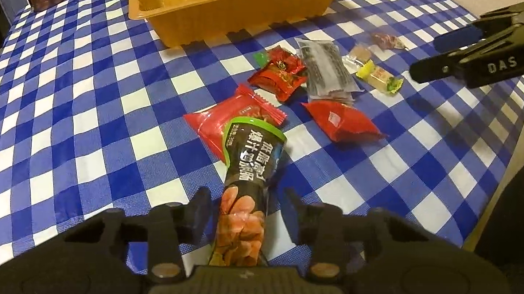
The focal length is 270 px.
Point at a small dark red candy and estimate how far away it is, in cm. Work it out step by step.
Position in the image: (343, 123)
Endpoints: (327, 135), (356, 108)
Apparent size = √((356 - 327)² + (135 - 108)²) = 40 px
Actual size ≈ 3.0 cm
Depth = focal length × actual size / apparent size = 270 × 3.0 / 40 = 20.2 cm
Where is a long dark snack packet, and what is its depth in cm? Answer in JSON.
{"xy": [252, 143], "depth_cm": 18.0}
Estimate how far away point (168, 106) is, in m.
0.243
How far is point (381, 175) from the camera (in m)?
0.192
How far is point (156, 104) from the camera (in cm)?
24.5
